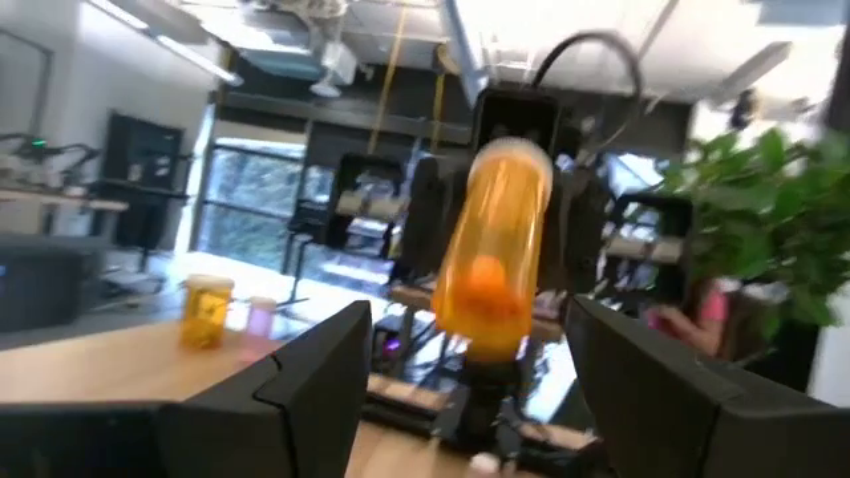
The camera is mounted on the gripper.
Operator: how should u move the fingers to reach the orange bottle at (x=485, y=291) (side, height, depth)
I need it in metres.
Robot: right: 0.003, then up: 0.011, then back: 0.006
